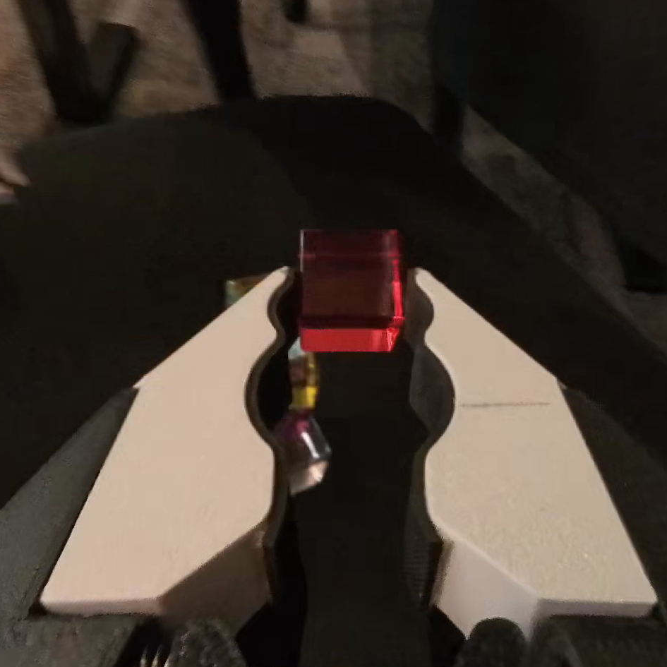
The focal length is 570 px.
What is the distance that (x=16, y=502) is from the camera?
0.08 meters

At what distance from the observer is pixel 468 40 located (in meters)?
0.42

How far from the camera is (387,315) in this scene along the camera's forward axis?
13.1 cm

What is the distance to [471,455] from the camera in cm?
8.1

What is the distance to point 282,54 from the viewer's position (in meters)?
1.25

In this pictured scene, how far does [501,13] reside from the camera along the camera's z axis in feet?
1.27

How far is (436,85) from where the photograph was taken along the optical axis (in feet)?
1.65

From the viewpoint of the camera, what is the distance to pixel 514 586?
0.212 feet
